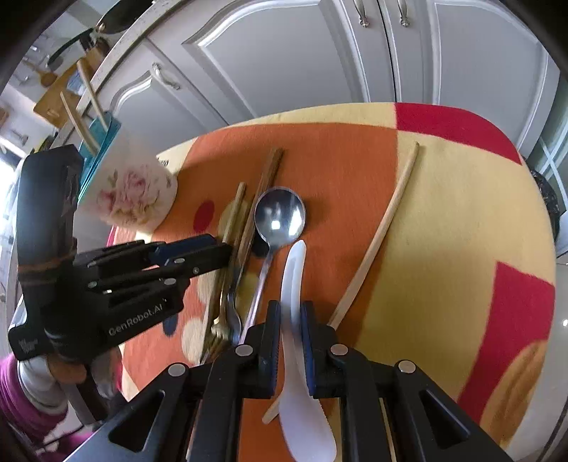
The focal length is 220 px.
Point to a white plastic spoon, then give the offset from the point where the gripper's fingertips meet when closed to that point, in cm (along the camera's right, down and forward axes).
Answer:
(294, 269), offset (0.4, -2.6, -0.1)

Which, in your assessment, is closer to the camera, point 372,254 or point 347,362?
point 347,362

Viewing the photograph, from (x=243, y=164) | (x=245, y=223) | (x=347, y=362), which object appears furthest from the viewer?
(x=243, y=164)

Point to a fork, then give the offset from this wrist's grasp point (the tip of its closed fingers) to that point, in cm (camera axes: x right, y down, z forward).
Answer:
(222, 320), offset (-5.1, 1.7, 3.1)

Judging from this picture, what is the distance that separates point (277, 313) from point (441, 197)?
0.438ft

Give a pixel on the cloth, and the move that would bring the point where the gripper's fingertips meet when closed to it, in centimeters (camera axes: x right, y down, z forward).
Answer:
(461,220), offset (11.8, -5.8, -1.7)

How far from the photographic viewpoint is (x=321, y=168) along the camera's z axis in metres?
0.167

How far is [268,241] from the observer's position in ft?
0.525

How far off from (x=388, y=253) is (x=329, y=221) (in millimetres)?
47

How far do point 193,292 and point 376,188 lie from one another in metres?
0.175

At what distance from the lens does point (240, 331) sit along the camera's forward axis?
15.3cm

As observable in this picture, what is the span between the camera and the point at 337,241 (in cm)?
14.5

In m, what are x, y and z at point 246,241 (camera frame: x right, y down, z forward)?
(-0.031, -0.008, 0.168)

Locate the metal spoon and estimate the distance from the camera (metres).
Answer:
[280, 213], 0.151 metres

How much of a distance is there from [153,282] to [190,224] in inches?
4.80

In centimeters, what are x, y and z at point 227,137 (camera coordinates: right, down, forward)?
(-7.2, -14.1, 23.6)

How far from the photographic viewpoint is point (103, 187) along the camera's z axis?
15.1cm

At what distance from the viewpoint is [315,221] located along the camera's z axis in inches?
6.14

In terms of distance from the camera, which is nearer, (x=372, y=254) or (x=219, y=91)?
(x=372, y=254)

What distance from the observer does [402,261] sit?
0.408ft

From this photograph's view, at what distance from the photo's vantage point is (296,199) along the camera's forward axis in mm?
149
